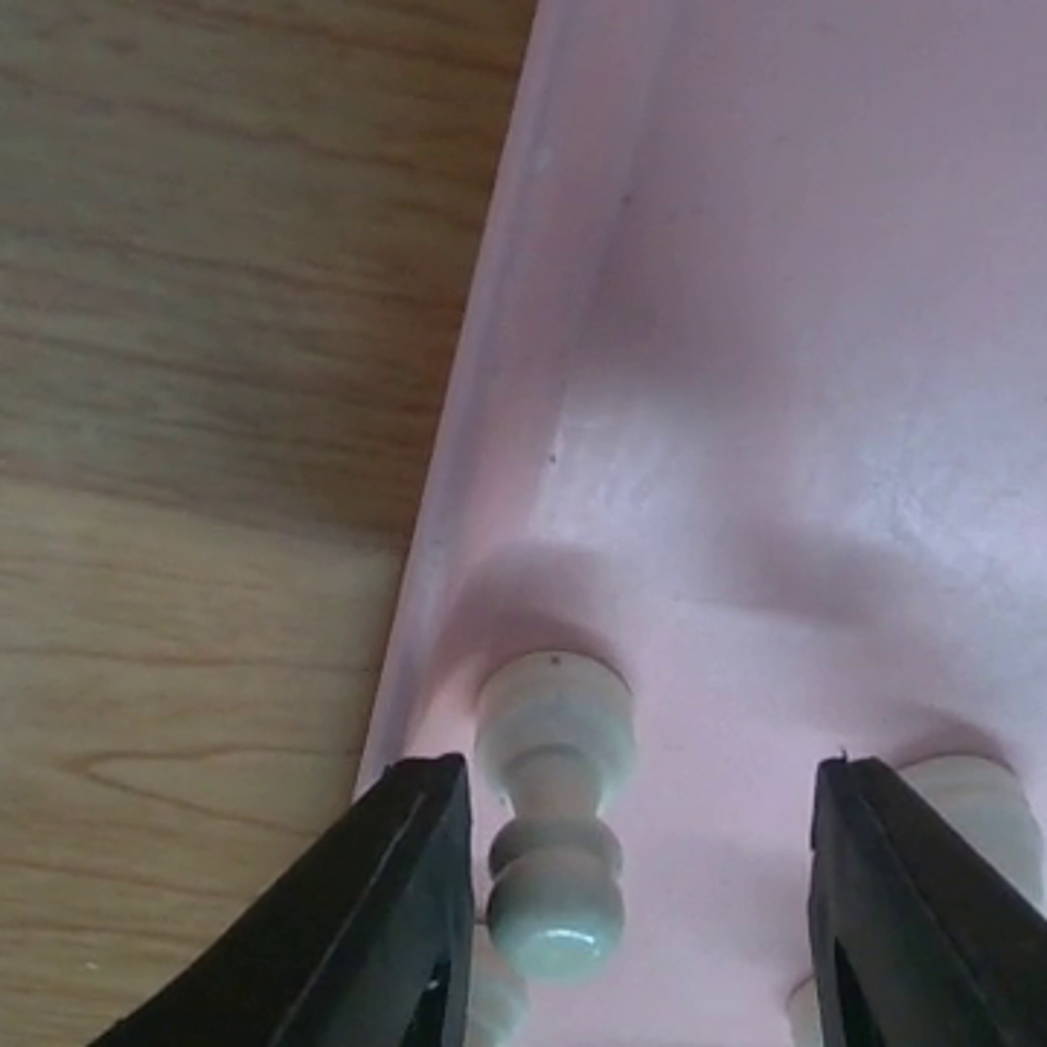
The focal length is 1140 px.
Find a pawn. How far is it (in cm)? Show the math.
Location: (554, 745)
Edges: (555, 652), (555, 978)
Apparent span = 978 - 652 = 326 px
Real span ≈ 2.9 cm
Depth = focal length * real span / apparent span = 1140 * 2.9 / 326 = 10.1 cm
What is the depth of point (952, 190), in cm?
8.9
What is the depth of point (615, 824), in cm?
12.2
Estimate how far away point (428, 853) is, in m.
0.08
